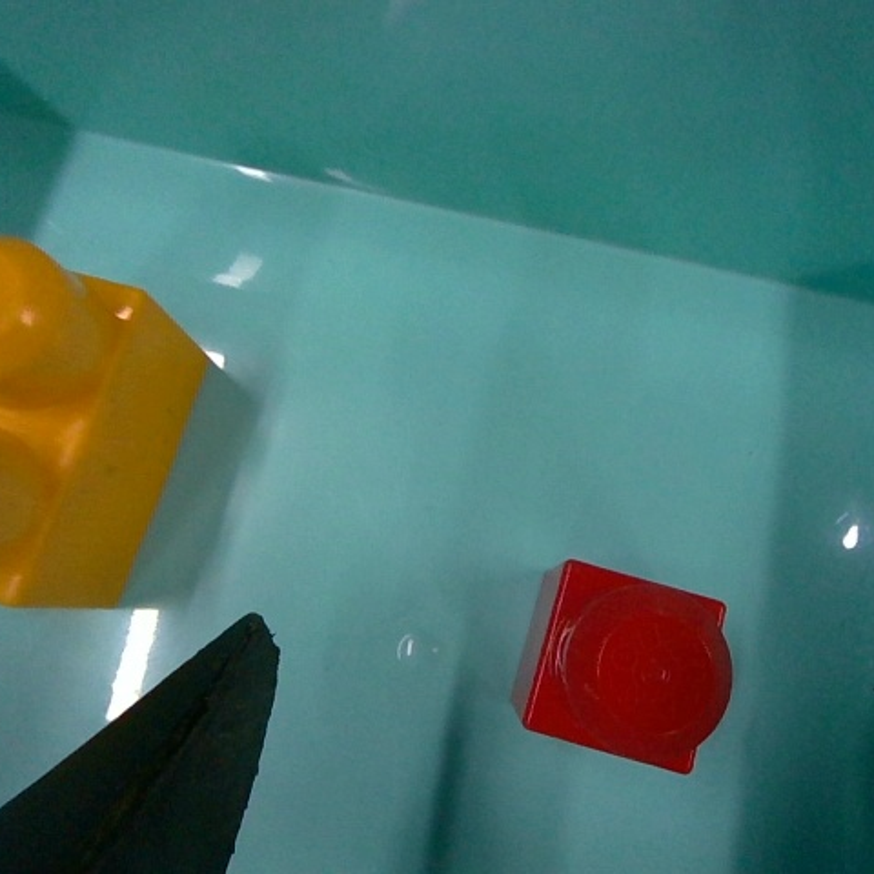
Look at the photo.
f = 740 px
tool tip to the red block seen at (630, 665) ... 17 millimeters
